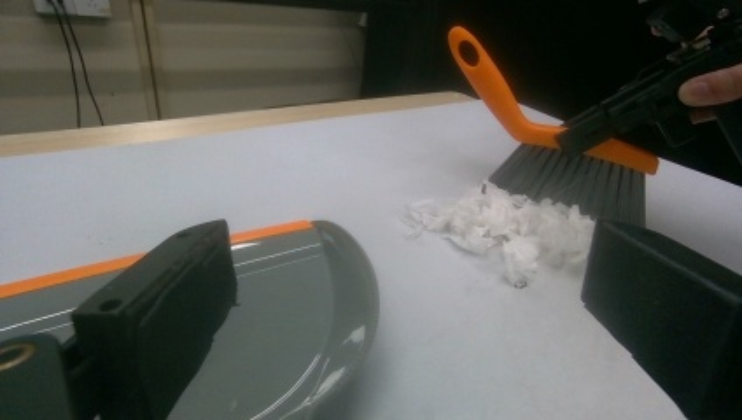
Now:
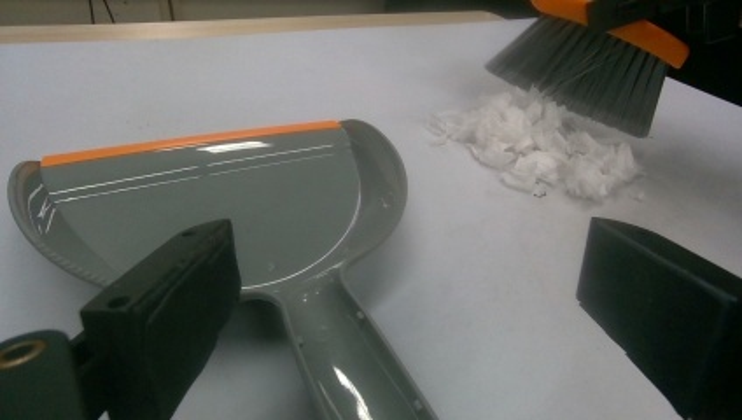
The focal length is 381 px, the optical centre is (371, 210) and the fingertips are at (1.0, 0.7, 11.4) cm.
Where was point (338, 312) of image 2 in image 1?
out of view
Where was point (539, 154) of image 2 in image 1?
[521, 241]
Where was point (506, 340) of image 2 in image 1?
out of view
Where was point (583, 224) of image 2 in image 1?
[570, 314]
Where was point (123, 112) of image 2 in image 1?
[86, 227]
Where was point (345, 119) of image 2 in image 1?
[317, 219]
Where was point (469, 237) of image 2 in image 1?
[452, 343]
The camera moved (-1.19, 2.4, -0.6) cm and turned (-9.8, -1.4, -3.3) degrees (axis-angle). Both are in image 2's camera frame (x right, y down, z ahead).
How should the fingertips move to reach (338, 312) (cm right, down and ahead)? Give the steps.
Match in image 1: out of view, so can't triangulate
Estimated depth ~ 13.6 cm
Right of the camera = (x - centre x) * depth / focal length = (338 - 371) * 13.6 / 381 = -1.2 cm
Down from the camera = (y - centre y) * depth / focal length = (312 - 210) * 13.6 / 381 = 3.6 cm
From the fingertips = (right, down, depth) - fingertips = (-1.2, 3.6, 13.6) - (1.0, 0.7, 11.4) = (-2.2, 2.9, 2.2) cm
If I closed now, would that point be between the fingertips? no
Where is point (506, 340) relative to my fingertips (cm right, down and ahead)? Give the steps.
Match in image 1: out of view, so can't triangulate
Estimated depth ~ 17.6 cm
Right of the camera = (x - centre x) * depth / focal length = (506 - 371) * 17.6 / 381 = 6.2 cm
Down from the camera = (y - centre y) * depth / focal length = (340 - 210) * 17.6 / 381 = 6.0 cm
From the fingertips = (right, down, depth) - fingertips = (6.2, 6.0, 17.6) - (1.0, 0.7, 11.4) = (5.2, 5.3, 6.2) cm
If I closed now, would that point be between the fingertips? no
